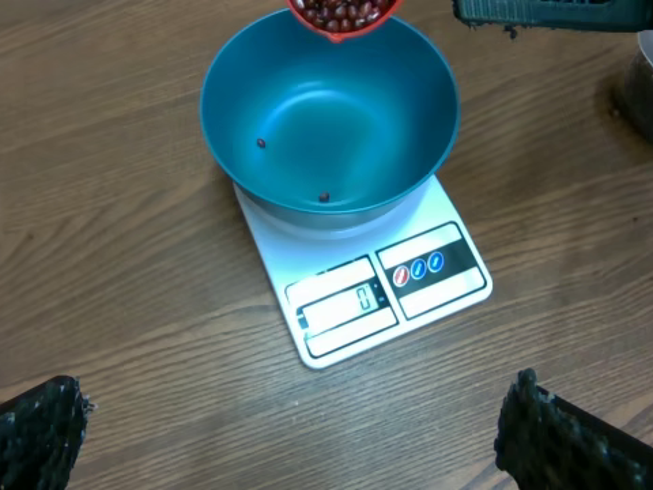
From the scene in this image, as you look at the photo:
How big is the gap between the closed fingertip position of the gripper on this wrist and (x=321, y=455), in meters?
0.230

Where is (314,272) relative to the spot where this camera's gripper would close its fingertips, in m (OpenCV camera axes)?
(-0.002, -0.014, 0.230)

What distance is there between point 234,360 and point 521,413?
0.253 meters

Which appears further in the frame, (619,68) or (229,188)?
(619,68)

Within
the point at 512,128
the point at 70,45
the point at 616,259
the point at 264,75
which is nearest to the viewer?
the point at 264,75

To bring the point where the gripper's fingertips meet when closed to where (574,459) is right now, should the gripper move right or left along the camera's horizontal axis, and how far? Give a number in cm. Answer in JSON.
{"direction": "right", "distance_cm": 4.9}

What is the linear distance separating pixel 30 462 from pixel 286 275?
24.9 cm

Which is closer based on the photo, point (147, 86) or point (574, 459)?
point (574, 459)

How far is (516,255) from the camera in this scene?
1.179 feet

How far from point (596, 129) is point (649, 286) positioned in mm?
146

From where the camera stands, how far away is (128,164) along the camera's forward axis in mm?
380

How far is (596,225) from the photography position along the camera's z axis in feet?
1.219

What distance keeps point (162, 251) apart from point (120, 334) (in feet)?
0.234

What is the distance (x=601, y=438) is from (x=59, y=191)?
1.349ft

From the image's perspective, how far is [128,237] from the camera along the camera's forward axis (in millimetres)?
353

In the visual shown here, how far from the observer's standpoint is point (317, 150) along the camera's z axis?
1.126 ft

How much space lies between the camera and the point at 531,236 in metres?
0.366

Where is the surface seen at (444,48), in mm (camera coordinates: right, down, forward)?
(115, -193, 441)

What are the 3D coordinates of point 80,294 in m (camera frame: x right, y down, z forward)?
(-0.193, 0.039, 0.333)

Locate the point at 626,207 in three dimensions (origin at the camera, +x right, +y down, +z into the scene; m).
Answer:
(0.247, -0.031, 0.379)

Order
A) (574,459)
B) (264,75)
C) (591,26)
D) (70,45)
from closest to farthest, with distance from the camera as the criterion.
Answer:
(574,459) < (591,26) < (264,75) < (70,45)

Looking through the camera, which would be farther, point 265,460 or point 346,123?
point 346,123

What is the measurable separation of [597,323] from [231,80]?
323 mm

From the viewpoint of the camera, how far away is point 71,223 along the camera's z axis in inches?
14.04

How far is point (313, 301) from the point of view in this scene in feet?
1.046

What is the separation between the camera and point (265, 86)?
1.121ft

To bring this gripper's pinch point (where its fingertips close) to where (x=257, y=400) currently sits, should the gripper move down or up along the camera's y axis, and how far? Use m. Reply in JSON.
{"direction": "down", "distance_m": 0.076}
